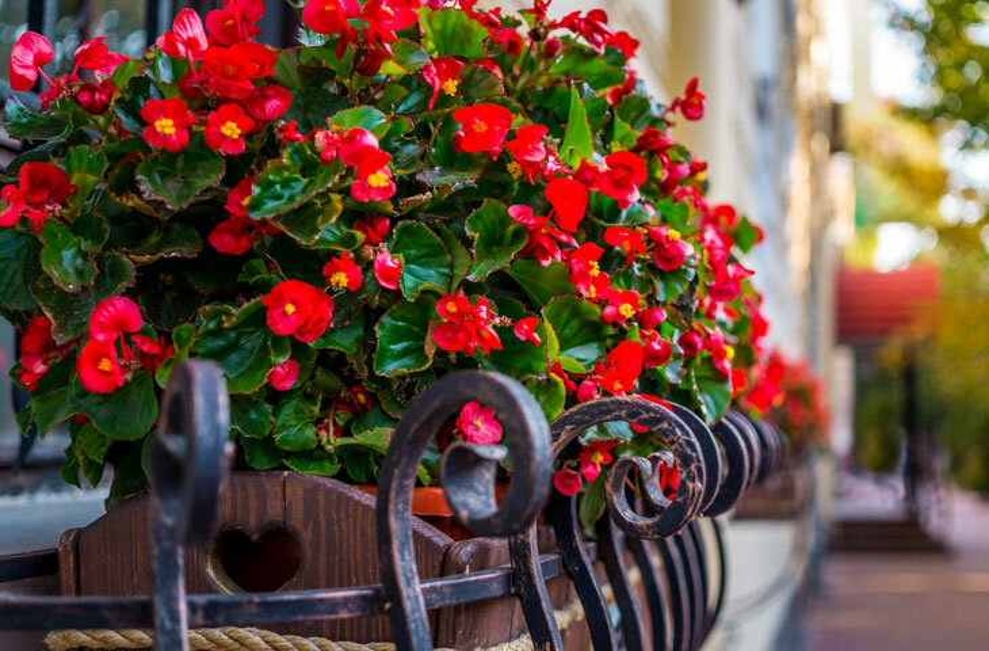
Question: What is the maximum extent of the glossy green leaf seen at (180, 174)? No need to be exact. Reply in plain English.
Answer: In the real world, the longest dimension of the glossy green leaf seen at (180, 174) is about 54 mm.

Question: What's your best estimate of how long the heart-shaped cutout seen at (254, 560) is? No need to be exact. Reply in plain English.
Answer: The longest measurement of the heart-shaped cutout seen at (254, 560) is around 62 mm.

Question: Give me a length estimate for the green leaf seen at (83, 299). No need to be exact. Reply in plain English.
Answer: Measured end to end, the green leaf seen at (83, 299) is approximately 61 mm.

Question: How far does the green leaf seen at (83, 299) lie from the point of view of this shot? No need to be exact. Reply in plain English.
Answer: From where the picture was taken, the green leaf seen at (83, 299) is about 1031 mm away.

